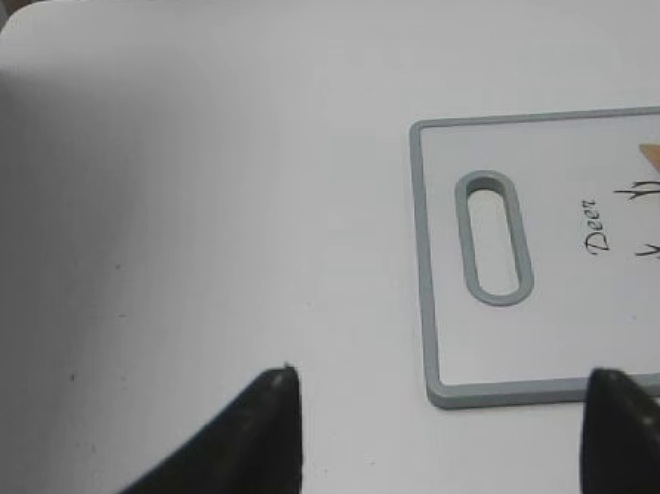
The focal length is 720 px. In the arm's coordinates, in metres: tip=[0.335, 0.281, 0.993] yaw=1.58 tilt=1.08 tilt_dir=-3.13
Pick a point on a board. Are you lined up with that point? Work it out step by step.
Board: at (542, 342)
Where the gripper would land, going straight down: below the image
Offset right in the image ~ 0.062 m
Offset up in the image ~ 0.165 m
Image right, in the arm's axes = (cos(yaw), sin(yaw)) = (cos(1.58), sin(1.58)) = (-0.009, 1.000)
Image up, in the arm's axes = (-sin(yaw), cos(yaw)) = (-1.000, -0.009)
Move = offset right * image right + offset up * image up = 0.062 * (-0.009, 1.000) + 0.165 * (-1.000, -0.009) = (-0.166, 0.061) m
Target = tip + move = (0.335, 0.281) + (-0.166, 0.061) = (0.169, 0.342) m
Distance to move = sqrt((-0.166)**2 + 0.061**2) = 0.177 m
Lined up (within 0.02 m)? 0.177 >= 0.02, so no
